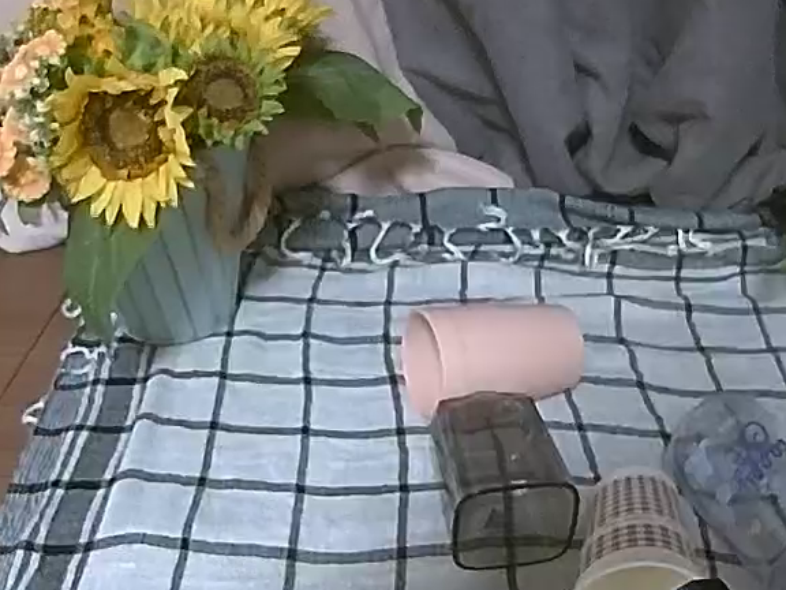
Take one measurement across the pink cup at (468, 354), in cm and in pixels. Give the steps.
Physical size: about 11.8 cm
Endpoints: (402, 365), (581, 337)
Apparent size = sqrt((581 - 402)^2 + (365 - 337)^2) = 181 px
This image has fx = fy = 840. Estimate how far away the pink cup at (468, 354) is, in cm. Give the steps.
Distance from the camera = focal length * physical size / apparent size = 840 * 11.8 / 181 = 54.8 cm
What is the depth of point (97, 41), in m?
0.457
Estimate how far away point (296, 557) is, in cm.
45.3
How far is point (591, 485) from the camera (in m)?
0.481
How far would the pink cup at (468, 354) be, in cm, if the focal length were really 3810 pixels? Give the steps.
Distance from the camera = focal length * physical size / apparent size = 3810 * 11.8 / 181 = 248.4 cm
